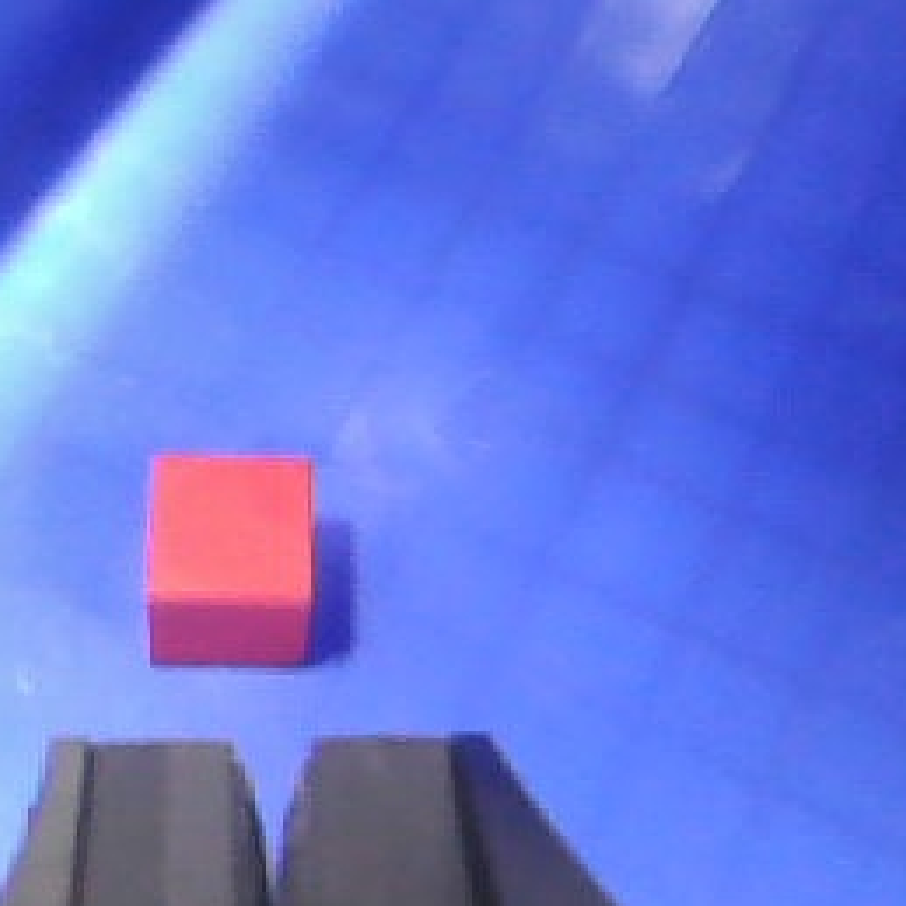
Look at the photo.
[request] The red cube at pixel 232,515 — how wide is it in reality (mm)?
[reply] 35 mm
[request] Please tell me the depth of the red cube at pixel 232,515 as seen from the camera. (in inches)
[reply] 14.7 in
